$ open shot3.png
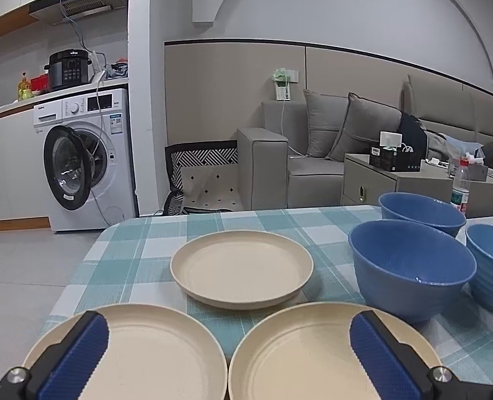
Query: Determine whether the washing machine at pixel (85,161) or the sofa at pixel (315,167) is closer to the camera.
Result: washing machine
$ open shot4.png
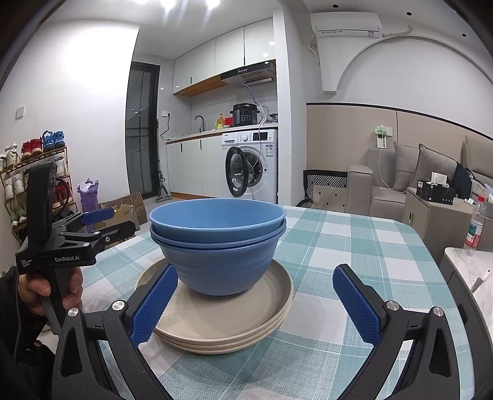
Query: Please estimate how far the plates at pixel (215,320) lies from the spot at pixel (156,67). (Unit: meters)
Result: 3.23
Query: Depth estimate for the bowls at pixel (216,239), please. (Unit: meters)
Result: 0.15
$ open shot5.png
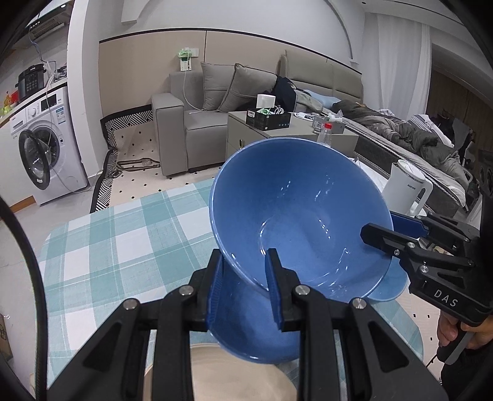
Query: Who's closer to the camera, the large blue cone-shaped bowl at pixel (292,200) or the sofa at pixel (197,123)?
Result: large blue cone-shaped bowl
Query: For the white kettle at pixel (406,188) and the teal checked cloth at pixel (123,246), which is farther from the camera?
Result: white kettle
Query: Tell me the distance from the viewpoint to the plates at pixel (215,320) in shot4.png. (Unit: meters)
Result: 0.18
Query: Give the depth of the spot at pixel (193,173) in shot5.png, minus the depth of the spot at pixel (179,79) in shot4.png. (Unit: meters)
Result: -0.85
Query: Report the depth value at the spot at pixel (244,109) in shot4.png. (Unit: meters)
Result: 1.75
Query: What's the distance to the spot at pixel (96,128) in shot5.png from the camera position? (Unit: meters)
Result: 1.09
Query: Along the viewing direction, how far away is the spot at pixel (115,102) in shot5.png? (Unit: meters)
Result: 1.27
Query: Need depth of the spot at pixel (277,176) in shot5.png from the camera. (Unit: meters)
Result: 0.20
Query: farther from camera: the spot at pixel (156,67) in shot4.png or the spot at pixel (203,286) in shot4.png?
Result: spot at pixel (156,67) in shot4.png
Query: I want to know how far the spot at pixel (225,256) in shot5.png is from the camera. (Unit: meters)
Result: 0.11
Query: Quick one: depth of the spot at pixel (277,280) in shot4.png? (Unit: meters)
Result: 0.24
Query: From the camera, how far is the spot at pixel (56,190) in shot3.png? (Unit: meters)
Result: 1.42
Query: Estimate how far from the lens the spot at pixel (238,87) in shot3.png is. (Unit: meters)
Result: 2.01
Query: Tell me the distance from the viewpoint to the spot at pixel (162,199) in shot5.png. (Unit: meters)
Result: 0.44
